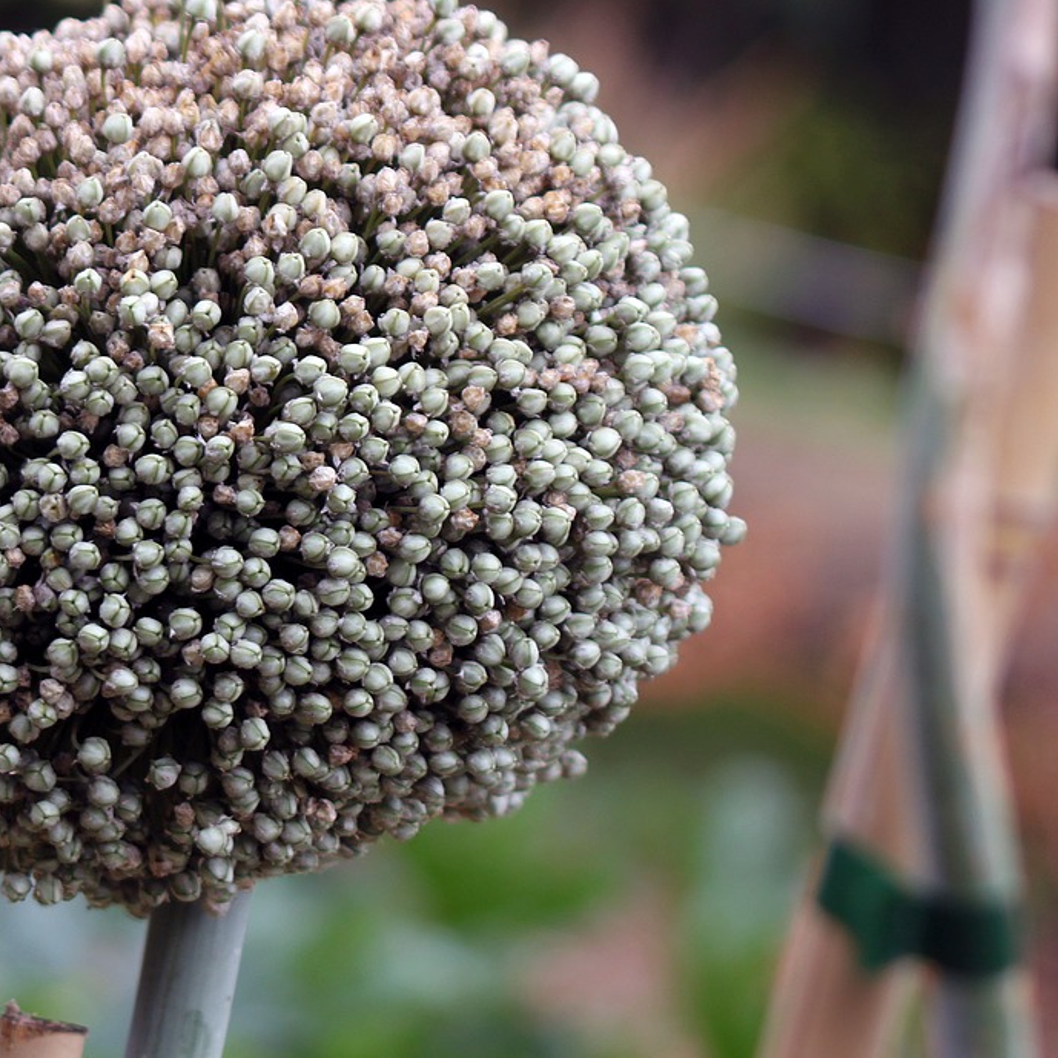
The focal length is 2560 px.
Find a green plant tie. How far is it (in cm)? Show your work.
Location: (914, 919)
Edge pixels: (819, 882), (1018, 957)
Size in the image = √((1018 − 819)² + (957 − 882)²) = 213 px
Actual size ≈ 2.8 cm
Depth = focal length × actual size / size in the image = 2560 × 2.8 / 213 = 33.7 cm
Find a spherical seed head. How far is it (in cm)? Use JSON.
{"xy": [204, 446], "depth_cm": 25.2}
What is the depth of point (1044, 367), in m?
0.359
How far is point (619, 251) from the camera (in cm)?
26.6
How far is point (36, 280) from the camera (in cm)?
26.0
